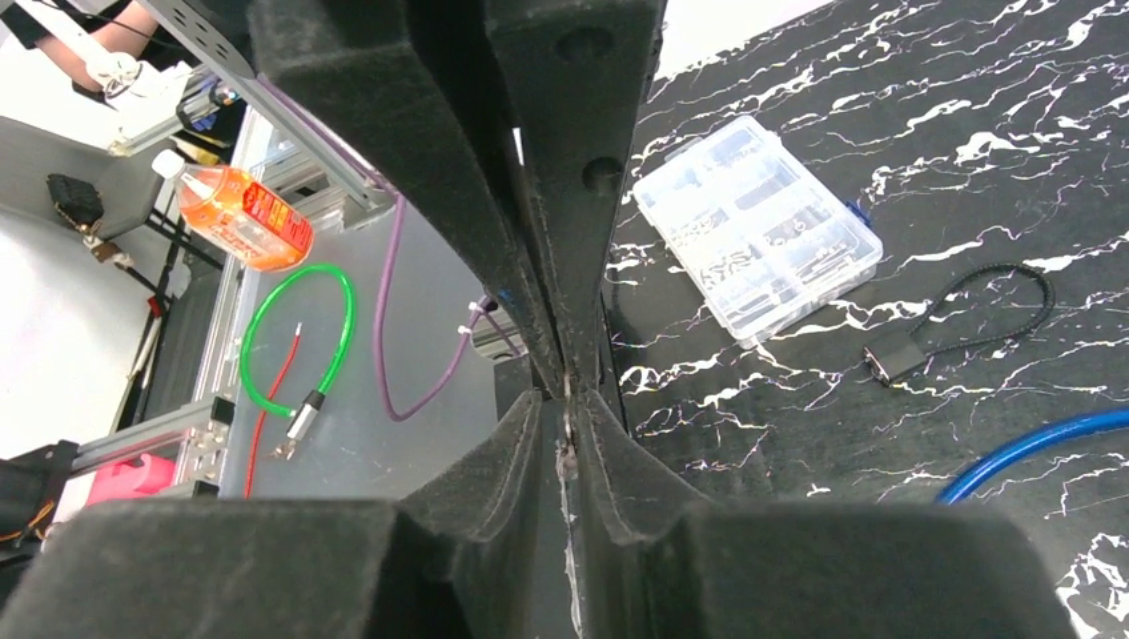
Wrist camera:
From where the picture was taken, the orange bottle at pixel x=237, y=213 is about 28.3 inches away.
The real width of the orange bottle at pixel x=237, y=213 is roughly 3.8 inches.
